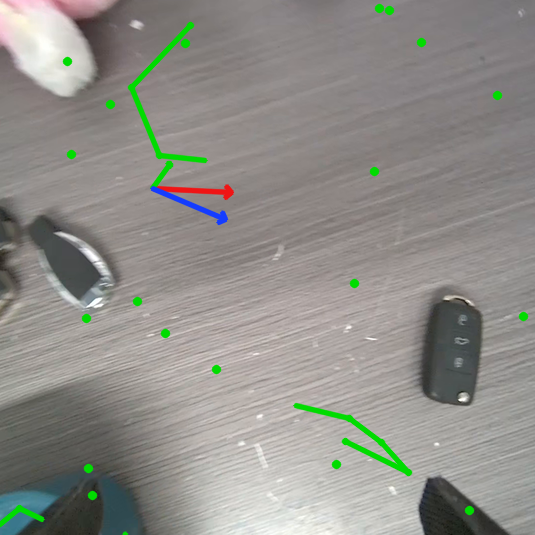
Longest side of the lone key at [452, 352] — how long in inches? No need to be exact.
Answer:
3 inches, roughly.
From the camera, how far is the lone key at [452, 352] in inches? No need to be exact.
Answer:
Looks like 9 inches.
